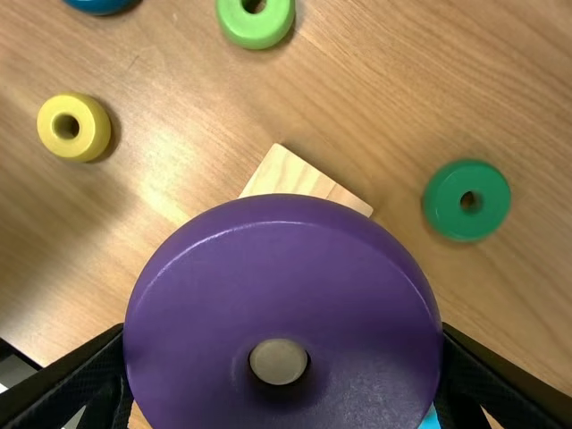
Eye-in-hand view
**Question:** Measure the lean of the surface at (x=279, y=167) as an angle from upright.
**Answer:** approximately 86°

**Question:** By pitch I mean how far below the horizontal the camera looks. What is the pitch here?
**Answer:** approximately 81°

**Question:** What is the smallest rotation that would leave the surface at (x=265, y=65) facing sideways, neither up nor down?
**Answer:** approximately 90°

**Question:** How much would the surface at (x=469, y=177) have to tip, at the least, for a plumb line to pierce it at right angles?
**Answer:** approximately 1°

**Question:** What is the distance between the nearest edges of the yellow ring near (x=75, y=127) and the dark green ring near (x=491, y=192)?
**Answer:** approximately 23 cm

